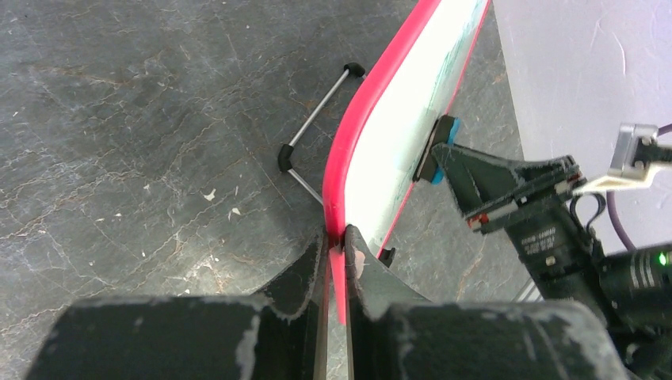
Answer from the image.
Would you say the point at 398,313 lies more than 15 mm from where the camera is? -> Yes.
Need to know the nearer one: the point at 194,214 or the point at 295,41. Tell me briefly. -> The point at 194,214, by the look of it.
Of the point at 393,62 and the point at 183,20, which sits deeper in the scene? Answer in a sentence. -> It's the point at 183,20.
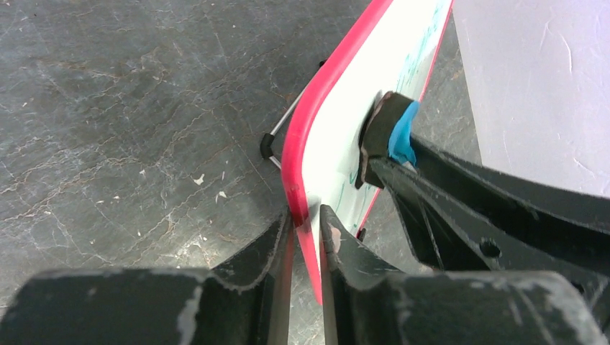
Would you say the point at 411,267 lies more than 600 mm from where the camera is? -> No.
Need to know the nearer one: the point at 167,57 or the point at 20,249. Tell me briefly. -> The point at 20,249, by the look of it.
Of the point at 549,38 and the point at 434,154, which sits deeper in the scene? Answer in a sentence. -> It's the point at 549,38.
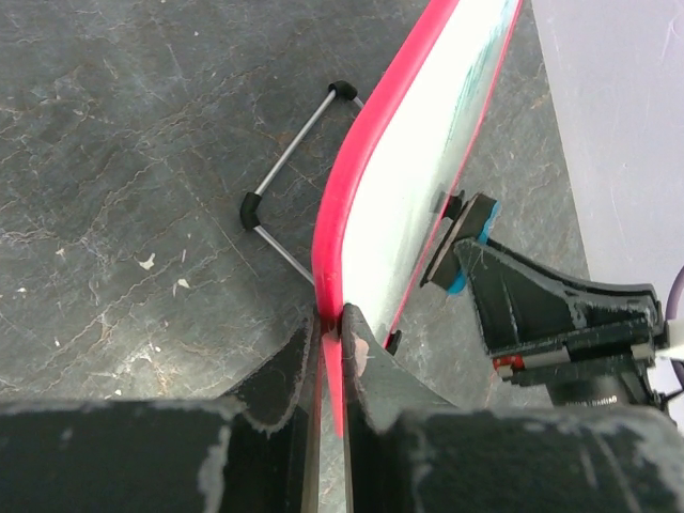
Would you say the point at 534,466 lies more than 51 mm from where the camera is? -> No.
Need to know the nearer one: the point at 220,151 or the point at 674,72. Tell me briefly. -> The point at 220,151, by the look of it.
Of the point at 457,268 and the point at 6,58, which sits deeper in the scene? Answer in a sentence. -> It's the point at 457,268.
